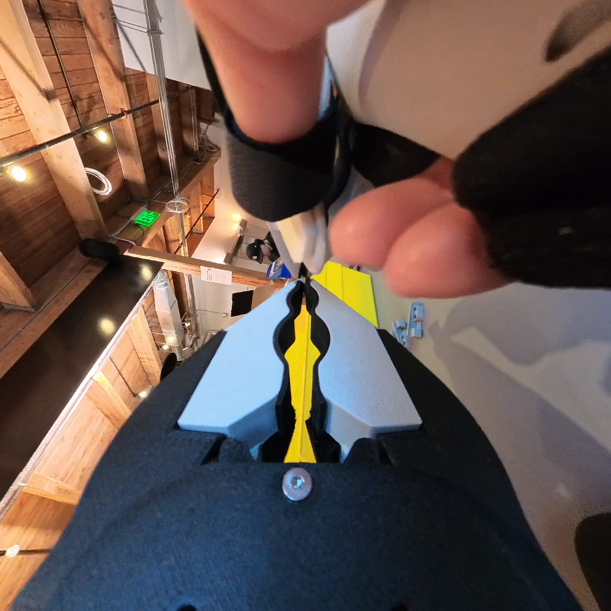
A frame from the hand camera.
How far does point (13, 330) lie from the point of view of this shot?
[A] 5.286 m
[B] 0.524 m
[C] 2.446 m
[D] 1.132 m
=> C
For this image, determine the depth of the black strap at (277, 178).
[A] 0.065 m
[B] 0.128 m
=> A
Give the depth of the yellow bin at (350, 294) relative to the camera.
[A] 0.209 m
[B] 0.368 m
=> B
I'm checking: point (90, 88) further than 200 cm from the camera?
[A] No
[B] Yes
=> B
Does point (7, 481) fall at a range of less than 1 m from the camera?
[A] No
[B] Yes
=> A
